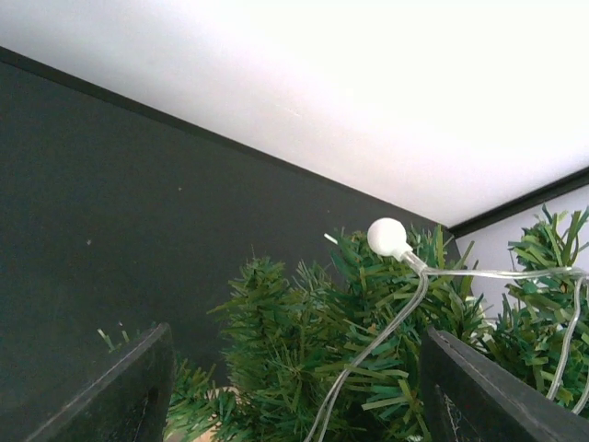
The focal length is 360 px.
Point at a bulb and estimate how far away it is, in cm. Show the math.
Location: (387, 235)
Opposite edges: (381, 218), (393, 256)
Size in pixels = √((393 − 381)² + (256 − 218)²) = 40 px
Physical size ≈ 1.6 cm
Depth = focal length × physical size / size in pixels = 360 × 1.6 / 40 = 14.4 cm
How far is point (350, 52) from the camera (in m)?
0.452
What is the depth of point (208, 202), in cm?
47.4
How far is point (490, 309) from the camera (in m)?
0.879
